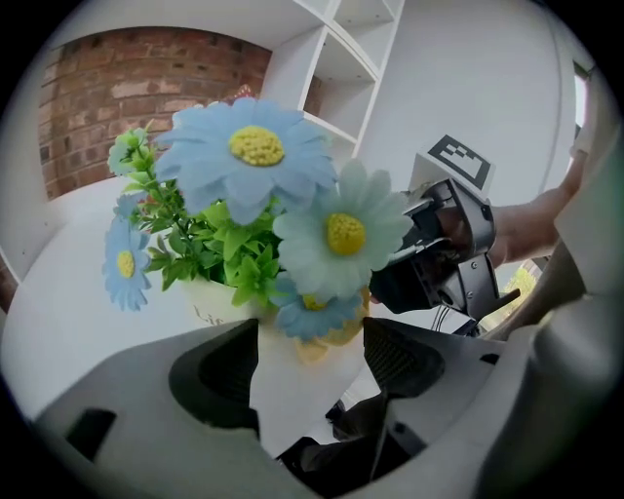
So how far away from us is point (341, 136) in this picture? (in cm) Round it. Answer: 40 cm
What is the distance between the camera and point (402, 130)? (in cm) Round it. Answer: 47 cm
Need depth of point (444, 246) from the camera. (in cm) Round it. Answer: 9 cm
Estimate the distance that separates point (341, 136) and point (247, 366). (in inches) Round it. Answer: 22 in
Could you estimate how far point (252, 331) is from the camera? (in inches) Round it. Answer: 3 in
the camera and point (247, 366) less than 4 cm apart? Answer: nope
